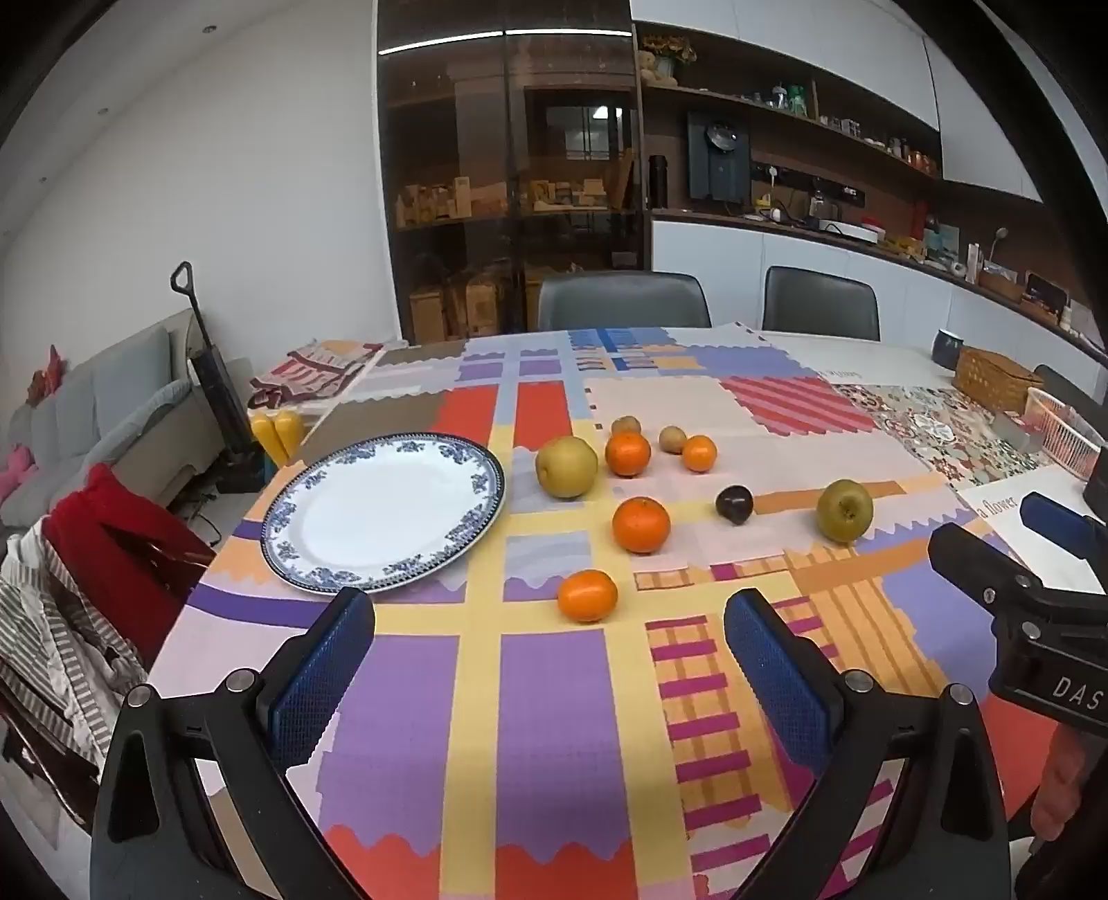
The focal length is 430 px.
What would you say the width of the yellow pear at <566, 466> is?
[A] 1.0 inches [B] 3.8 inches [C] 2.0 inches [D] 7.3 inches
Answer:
C
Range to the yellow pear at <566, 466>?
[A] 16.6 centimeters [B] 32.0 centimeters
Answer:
B
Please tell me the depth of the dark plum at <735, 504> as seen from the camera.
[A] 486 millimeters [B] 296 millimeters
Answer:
B
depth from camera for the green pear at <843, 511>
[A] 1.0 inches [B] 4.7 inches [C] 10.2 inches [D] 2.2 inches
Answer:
C
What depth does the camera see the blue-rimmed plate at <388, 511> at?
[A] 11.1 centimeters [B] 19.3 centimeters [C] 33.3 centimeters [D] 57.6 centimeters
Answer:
C
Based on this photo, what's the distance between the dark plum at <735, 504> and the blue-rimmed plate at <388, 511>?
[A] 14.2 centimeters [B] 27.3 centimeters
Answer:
B
